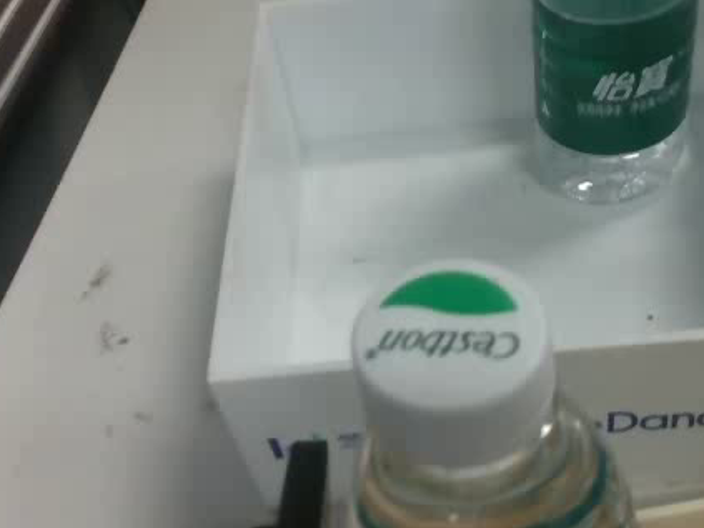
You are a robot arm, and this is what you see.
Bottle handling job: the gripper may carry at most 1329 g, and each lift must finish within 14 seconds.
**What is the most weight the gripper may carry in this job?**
The gripper may carry at most 1329 g.

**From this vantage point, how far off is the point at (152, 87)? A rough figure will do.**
544 millimeters.

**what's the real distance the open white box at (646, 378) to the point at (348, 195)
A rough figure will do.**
197 millimeters.

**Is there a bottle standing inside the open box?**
Yes, there is.

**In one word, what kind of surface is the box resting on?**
Table

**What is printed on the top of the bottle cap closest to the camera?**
It has a green curved shape and the word Cestbon.

